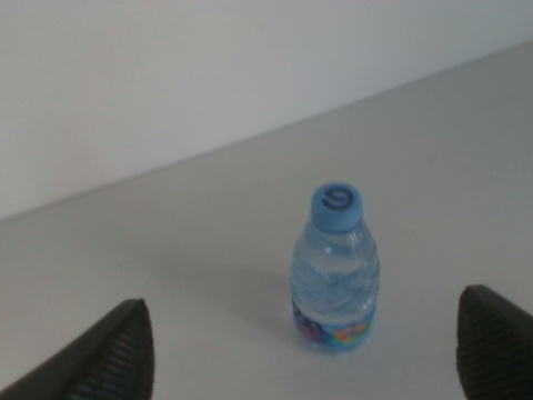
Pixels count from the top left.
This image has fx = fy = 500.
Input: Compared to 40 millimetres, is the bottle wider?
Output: Yes.
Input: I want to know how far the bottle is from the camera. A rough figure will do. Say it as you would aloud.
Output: Three hundred twenty millimetres.
